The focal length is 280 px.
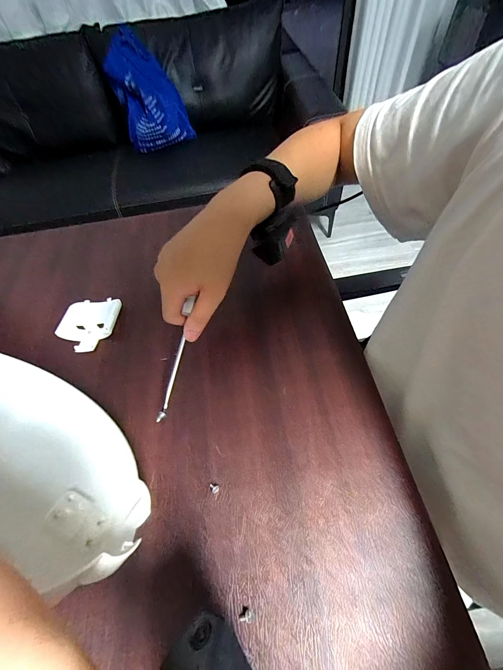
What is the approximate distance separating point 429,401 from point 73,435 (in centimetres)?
33.2

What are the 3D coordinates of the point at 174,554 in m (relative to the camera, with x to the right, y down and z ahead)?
(-0.067, 0.189, 0.242)

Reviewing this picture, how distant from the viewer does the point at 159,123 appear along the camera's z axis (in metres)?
1.195

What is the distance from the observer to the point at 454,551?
11.20 inches

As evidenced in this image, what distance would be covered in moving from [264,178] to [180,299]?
0.472 ft

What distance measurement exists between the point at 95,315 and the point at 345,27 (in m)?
2.417

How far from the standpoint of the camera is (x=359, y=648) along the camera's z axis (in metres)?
0.202

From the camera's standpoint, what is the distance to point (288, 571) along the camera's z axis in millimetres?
227

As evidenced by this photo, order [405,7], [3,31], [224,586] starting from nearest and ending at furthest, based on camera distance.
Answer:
1. [224,586]
2. [3,31]
3. [405,7]

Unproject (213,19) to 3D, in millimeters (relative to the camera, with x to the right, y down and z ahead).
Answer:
(-167, -1381, 1224)

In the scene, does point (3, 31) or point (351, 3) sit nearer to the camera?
point (3, 31)

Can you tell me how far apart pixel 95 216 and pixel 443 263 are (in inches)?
53.90

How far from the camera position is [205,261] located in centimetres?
24.9

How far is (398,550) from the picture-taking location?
228 mm

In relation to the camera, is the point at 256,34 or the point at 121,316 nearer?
the point at 121,316

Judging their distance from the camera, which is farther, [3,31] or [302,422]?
[3,31]

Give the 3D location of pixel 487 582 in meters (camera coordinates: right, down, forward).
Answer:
(0.207, 0.217, 0.245)

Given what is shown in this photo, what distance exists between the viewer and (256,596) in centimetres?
22.0

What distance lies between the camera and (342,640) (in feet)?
0.672

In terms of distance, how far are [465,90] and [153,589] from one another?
471 millimetres

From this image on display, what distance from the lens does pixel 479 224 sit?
0.200m

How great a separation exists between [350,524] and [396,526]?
0.038m

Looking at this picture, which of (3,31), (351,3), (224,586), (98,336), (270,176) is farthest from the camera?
(351,3)
